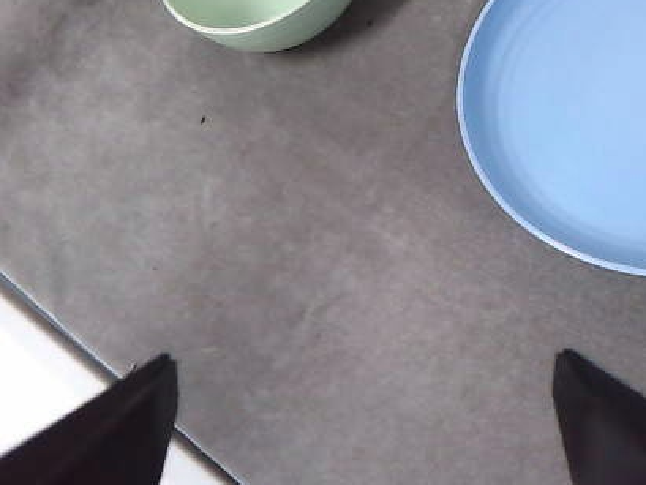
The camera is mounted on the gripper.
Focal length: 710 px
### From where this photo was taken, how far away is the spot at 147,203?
~451 millimeters

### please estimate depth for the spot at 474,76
~361 millimeters

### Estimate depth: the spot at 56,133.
~505 millimeters

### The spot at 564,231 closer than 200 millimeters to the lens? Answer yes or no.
No

